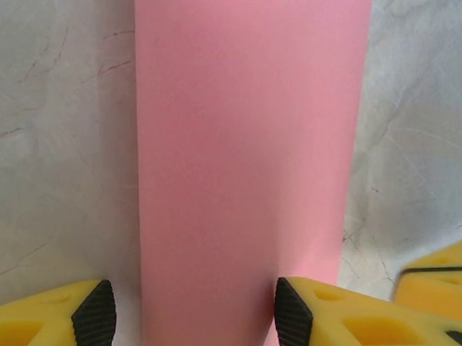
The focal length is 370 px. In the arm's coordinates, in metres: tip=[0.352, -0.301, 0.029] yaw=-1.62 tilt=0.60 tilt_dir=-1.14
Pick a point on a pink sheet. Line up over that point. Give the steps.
Pink sheet: at (252, 26)
Spot straight below the gripper: (185, 290)
Gap right in the picture ≈ 0.020 m
Gap up in the picture ≈ 0.067 m
Picture right, in the arm's axes = (cos(yaw), sin(yaw)) = (cos(-1.62), sin(-1.62)) = (-0.049, -0.999)
Picture up, in the arm's axes = (-sin(yaw), cos(yaw)) = (0.999, -0.049)
Move = gap right × picture right + gap up × picture up = 0.020 × (-0.049, -0.999) + 0.067 × (0.999, -0.049) = (0.066, -0.023) m
Target = tip + move = (0.352, -0.301) + (0.066, -0.023) = (0.418, -0.324) m
Length of the move = √(0.066² + (-0.023)²) = 0.070 m
Lined up before moving (within 0.02 m)? 0.070 ≥ 0.02, so no
